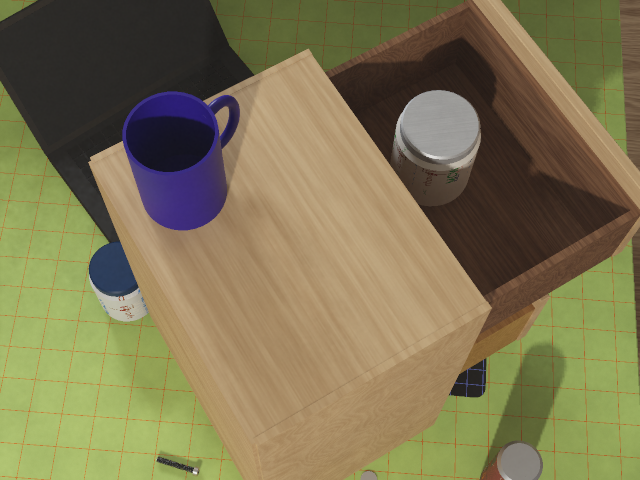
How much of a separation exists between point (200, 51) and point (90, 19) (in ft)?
0.575

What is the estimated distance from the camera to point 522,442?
3.892 ft

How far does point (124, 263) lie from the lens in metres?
1.297

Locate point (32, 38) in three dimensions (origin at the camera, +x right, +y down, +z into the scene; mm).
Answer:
(-388, -272, 1387)

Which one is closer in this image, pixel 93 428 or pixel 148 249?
pixel 148 249

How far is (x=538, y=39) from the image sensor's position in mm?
1569

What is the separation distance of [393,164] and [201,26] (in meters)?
0.536

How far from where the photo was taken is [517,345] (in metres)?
1.372

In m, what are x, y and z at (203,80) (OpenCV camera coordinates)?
(-0.172, -0.235, 1.515)

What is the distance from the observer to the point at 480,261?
1094 mm

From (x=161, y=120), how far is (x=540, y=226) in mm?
438

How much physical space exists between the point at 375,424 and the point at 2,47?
718 mm

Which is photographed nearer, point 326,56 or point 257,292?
point 257,292

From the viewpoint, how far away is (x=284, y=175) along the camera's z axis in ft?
3.190

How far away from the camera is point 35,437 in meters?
1.312

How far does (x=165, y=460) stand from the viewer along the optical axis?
129.4 cm

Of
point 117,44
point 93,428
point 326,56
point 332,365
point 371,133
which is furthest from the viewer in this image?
point 326,56
